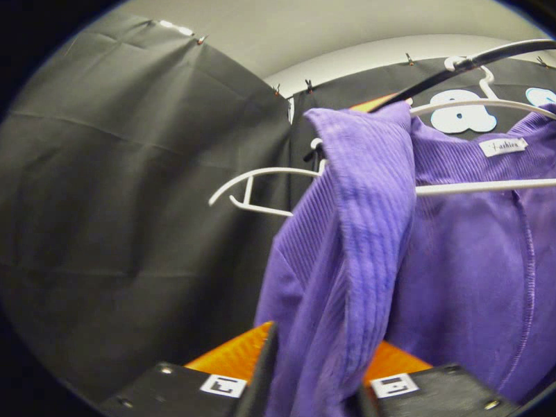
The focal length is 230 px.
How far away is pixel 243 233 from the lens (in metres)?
0.722

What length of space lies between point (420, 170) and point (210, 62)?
894 millimetres

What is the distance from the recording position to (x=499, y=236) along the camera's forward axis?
10.3cm

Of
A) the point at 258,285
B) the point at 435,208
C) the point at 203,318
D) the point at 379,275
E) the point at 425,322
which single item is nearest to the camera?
the point at 379,275

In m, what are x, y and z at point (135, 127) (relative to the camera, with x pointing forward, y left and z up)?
(0.485, 0.406, 0.257)

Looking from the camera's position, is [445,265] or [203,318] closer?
[445,265]

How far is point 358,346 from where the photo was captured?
0.247 feet

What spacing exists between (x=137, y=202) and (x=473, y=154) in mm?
640

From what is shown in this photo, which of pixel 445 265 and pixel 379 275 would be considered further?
pixel 445 265

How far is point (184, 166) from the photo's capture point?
23.94 inches

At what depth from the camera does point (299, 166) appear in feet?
2.967

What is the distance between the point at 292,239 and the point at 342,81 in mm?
1053

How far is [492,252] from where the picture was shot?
0.335ft

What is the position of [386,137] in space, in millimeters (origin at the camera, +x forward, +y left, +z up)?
(110, -60, 48)

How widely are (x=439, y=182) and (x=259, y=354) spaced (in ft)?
0.600

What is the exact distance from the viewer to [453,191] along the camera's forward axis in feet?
0.401

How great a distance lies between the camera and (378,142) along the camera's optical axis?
0.343 ft

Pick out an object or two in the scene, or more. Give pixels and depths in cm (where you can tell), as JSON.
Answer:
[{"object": "black cloth wall", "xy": [130, 196], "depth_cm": 47.8}, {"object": "dark curved rail", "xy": [477, 60]}, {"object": "small white sewn label", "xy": [503, 146]}, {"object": "white hanger", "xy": [512, 185]}, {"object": "purple ribbed garment", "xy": [491, 258], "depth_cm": 10.1}]
